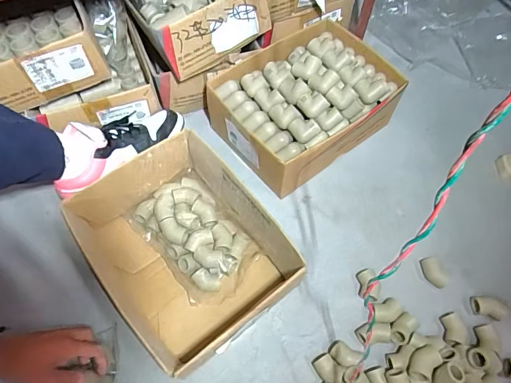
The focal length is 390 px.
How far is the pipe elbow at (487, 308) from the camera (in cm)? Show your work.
Endpoints: (469, 301), (509, 313)
Actual size ~ 6.4 cm
Size in pixels = sqrt((509 - 469)**2 + (313 - 301)**2) = 42 px
Depth = focal length * actual size / size in pixels = 390 * 6.4 / 42 = 59.4 cm
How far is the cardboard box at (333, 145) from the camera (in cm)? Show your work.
Endpoints: (232, 149), (372, 49)
Actual size ~ 32.1 cm
Size in pixels = sqrt((372 - 232)**2 + (149 - 49)**2) = 172 px
Depth = focal length * actual size / size in pixels = 390 * 32.1 / 172 = 72.8 cm
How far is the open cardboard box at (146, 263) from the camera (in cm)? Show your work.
Endpoints: (119, 168), (241, 330)
Actual size ~ 31.1 cm
Size in pixels = sqrt((241 - 119)**2 + (330 - 168)**2) = 203 px
Depth = focal length * actual size / size in pixels = 390 * 31.1 / 203 = 59.7 cm
